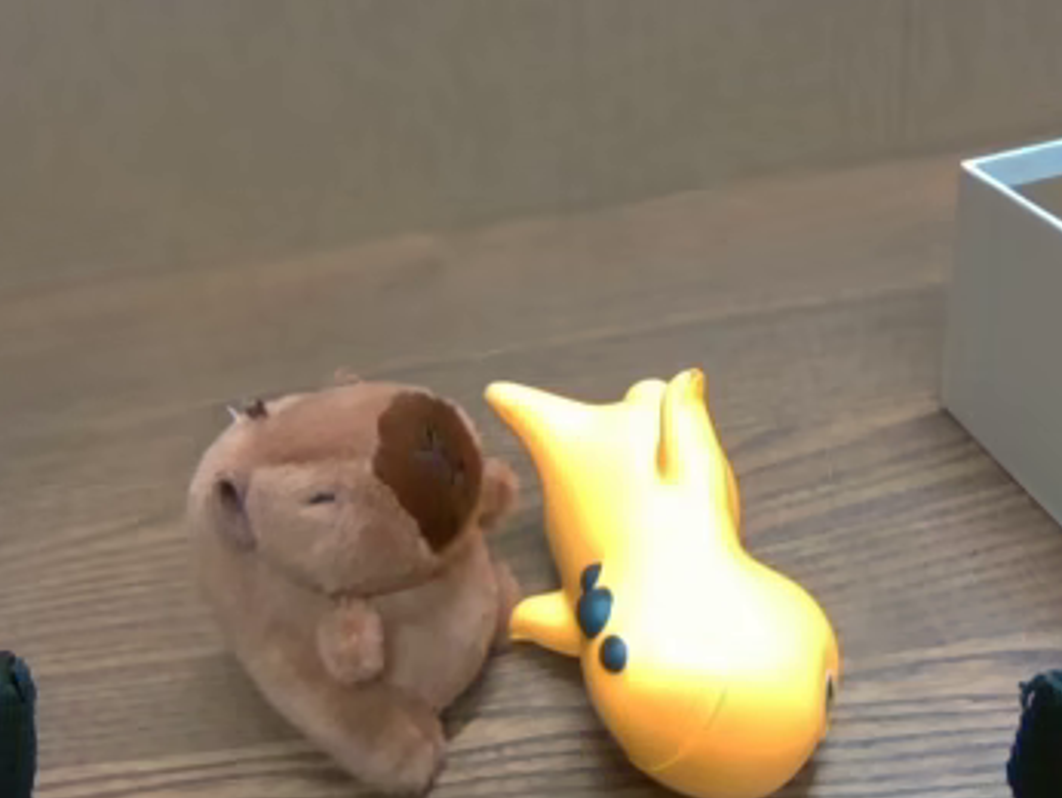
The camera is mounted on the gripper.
How distant is the yellow toy near (692, 627) from the brown plush animal near (351, 492) in centimetres? Round it. Answer in a sentence.
=> From the brown plush animal near (351, 492) to the yellow toy near (692, 627) it is 9 cm.
I'd like to know the width of the brown plush animal near (351, 492). (in centimetres) Round it. Answer in a sentence.
=> The physical width of the brown plush animal near (351, 492) comes out to 10 cm.
